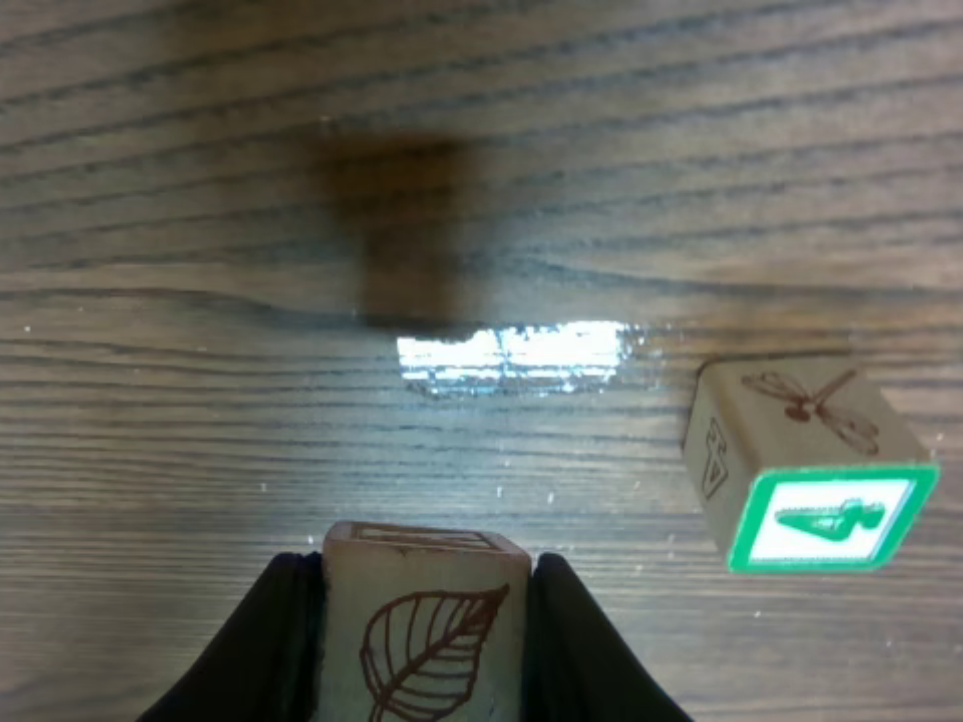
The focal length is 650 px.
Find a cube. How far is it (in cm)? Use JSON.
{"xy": [807, 460], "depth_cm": 11.0}
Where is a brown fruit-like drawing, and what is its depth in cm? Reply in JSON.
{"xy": [420, 658], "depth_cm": 8.5}
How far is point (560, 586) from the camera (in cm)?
8.1
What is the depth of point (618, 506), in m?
0.161
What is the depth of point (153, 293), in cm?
13.2
